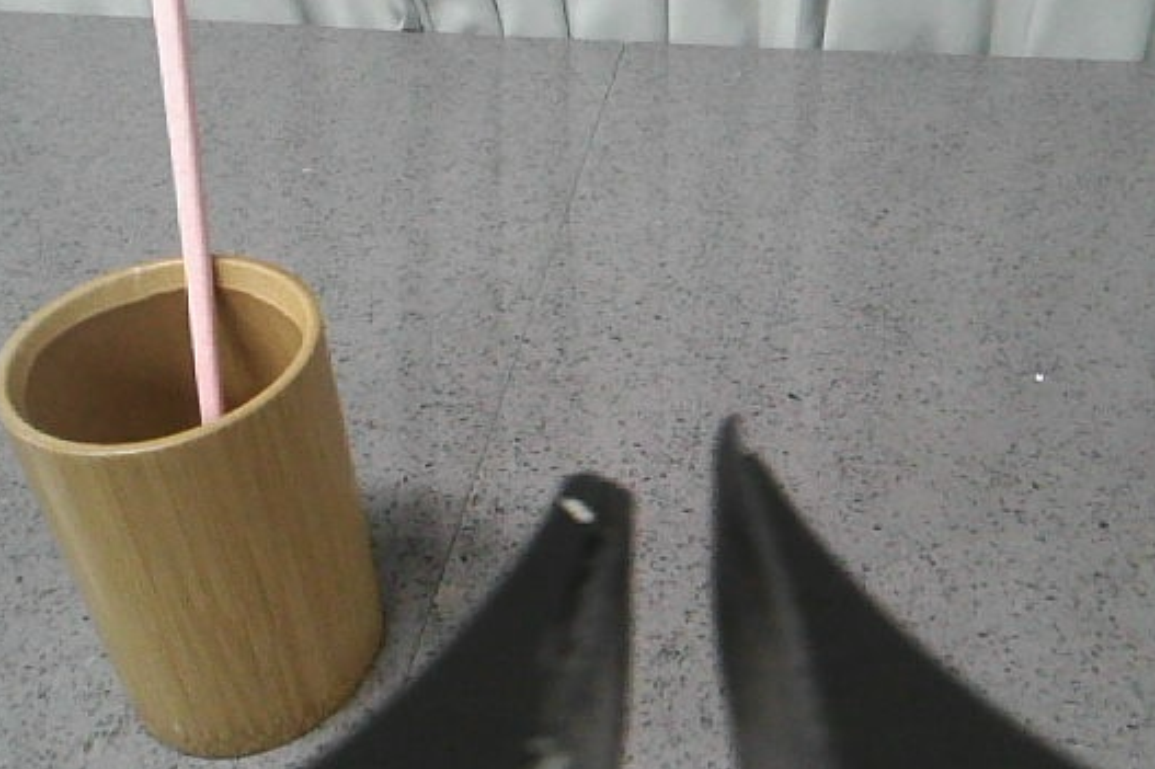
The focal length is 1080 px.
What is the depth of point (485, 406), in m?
0.456
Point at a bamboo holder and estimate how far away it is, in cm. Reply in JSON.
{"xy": [218, 540], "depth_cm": 28.0}
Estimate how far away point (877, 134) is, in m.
0.652
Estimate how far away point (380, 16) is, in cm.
78.0
